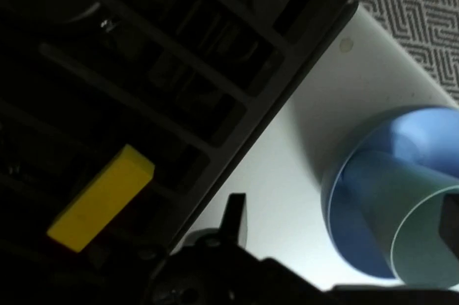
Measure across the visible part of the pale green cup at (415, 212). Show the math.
True size ≈ 8.2 cm
Edges: (394, 275), (431, 170)
Size in the image = √((431 − 394)² + (275 − 170)²) = 111 px
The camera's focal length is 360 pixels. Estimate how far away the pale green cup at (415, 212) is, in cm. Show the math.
Distance from the camera = focal length × true size / size in the image = 360 × 8.2 / 111 = 26.6 cm
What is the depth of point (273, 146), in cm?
34.0
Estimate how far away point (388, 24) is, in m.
1.23
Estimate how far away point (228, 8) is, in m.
0.26
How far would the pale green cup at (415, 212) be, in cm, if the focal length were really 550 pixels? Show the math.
Distance from the camera = focal length × true size / size in the image = 550 × 8.2 / 111 = 40.6 cm
